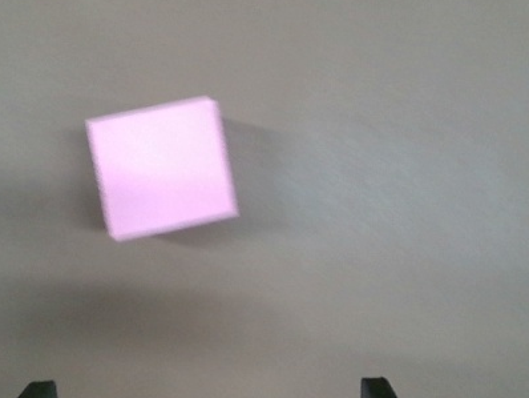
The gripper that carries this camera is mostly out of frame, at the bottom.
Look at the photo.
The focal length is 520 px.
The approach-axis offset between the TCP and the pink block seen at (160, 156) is 0.095 m.
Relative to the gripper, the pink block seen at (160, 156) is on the left.
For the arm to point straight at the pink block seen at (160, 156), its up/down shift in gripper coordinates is 0.069 m up.
